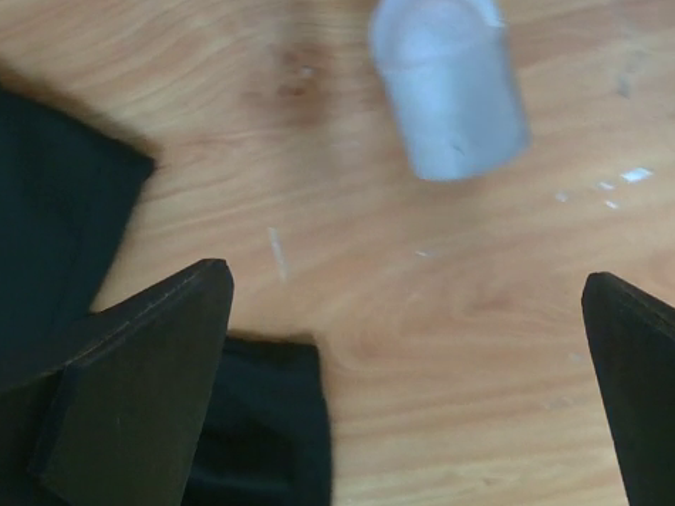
Distance between end-effector fingertips and the short white pipe fitting?
Answer: 2.0in.
